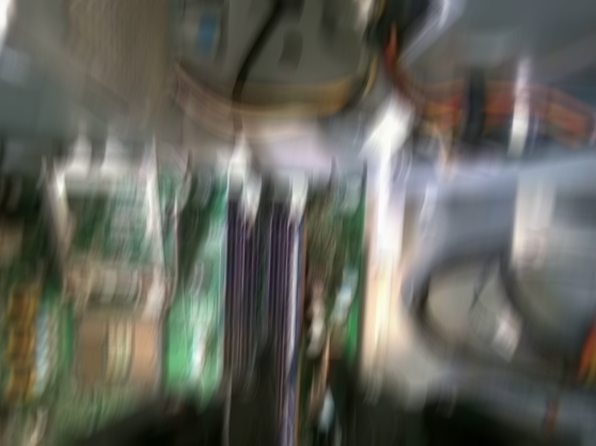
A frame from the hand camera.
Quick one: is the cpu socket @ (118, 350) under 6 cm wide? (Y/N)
Y
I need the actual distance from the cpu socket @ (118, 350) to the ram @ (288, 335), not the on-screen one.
It comes to 8.5 cm.
